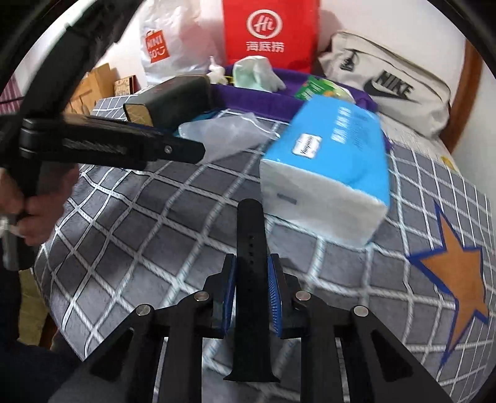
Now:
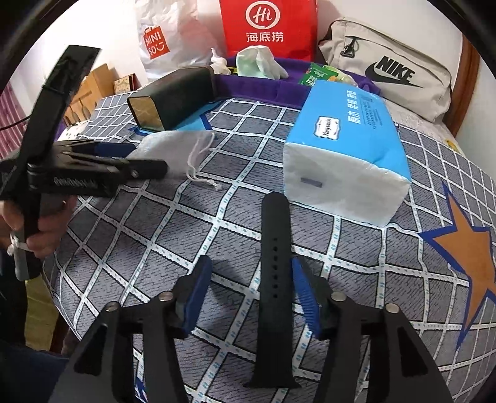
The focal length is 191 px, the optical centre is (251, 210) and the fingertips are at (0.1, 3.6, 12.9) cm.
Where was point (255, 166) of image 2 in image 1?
[244, 183]
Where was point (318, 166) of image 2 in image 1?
[292, 183]
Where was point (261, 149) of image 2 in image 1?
[251, 166]
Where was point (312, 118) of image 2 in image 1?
[294, 135]
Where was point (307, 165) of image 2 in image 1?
[282, 182]
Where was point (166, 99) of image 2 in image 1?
[161, 108]
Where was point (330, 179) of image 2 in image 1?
[304, 197]
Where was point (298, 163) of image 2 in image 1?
[274, 179]
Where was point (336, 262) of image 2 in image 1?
[318, 283]
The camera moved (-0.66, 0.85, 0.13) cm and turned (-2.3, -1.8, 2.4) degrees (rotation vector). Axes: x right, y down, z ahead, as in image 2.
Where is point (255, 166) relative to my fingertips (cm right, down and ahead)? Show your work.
Match in image 1: (244, 183)
Lens distortion: small
Without the rotation = (244, 183) rotated by (2.3, 1.8, -2.4) degrees = (249, 175)
Parallax in y = 175 − 166 = 9 px, too small to triangulate
Depth by eye ≈ 17.4 cm
Right of the camera = (x − centre x) × depth ÷ focal length = (255 − 251) × 17.4 ÷ 191 = 0.4 cm
Down from the camera = (y − centre y) × depth ÷ focal length = (166 − 210) × 17.4 ÷ 191 = -4.0 cm
From the fingertips = (right, down, depth) − fingertips = (0.4, -4.0, 17.4) − (0.1, 3.6, 12.9) = (0.3, -7.6, 4.5) cm
Between the fingers? no
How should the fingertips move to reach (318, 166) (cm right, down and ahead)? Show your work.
Match in image 1: (292, 183)
Lens distortion: too large to triangulate
Depth by eye ≈ 11.2 cm
Right of the camera ≈ 4.2 cm
Down from the camera ≈ -2.8 cm
From the fingertips = (right, down, depth) − fingertips = (4.2, -2.8, 11.2) − (0.1, 3.6, 12.9) = (4.1, -6.4, -1.7) cm
Between the fingers? no
